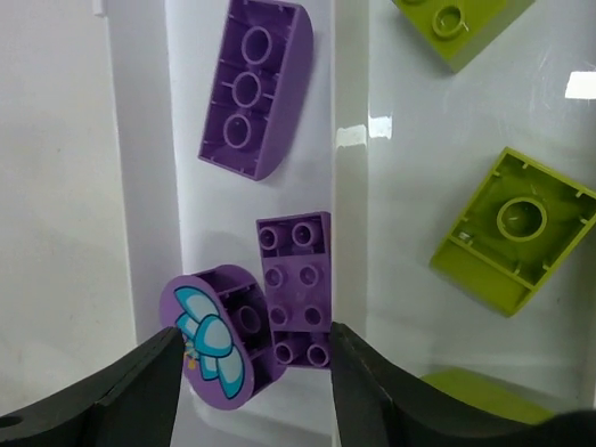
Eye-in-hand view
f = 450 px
<question>To crop away whatever lies beyond the lime green brick at (528,216), on the side opposite the purple brick at (267,48), which edge of the image would you trim, left or right?
A: right
B: left</question>
<answer>A: right</answer>
<question>To give the purple brick at (267,48) more sideways clearance from the lime green brick at (528,216), which way should the purple brick at (267,48) be slid in the image, left or right?
A: left
B: right</question>
<answer>A: left</answer>
